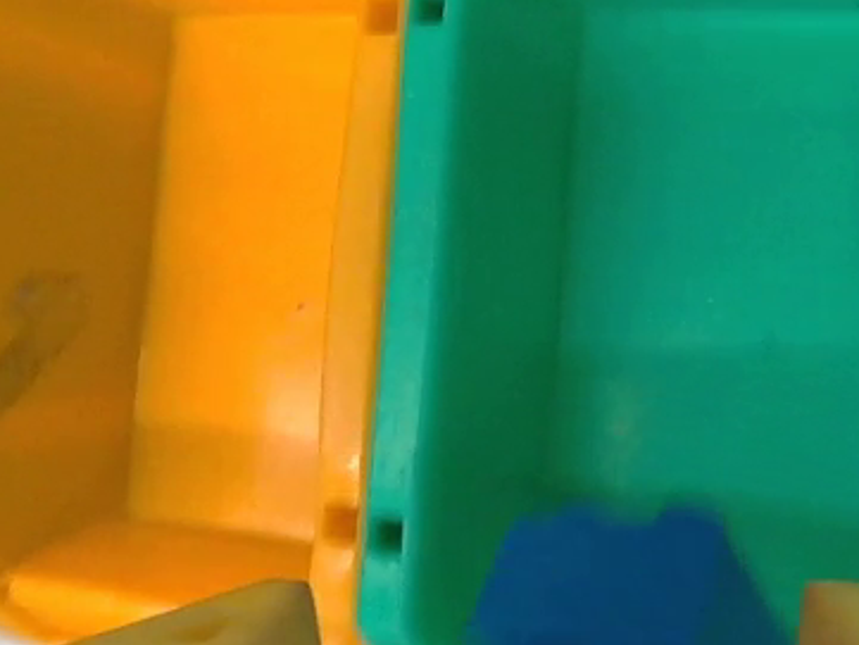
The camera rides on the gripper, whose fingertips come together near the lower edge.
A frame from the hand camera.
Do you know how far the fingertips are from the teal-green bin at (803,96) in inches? 6.1
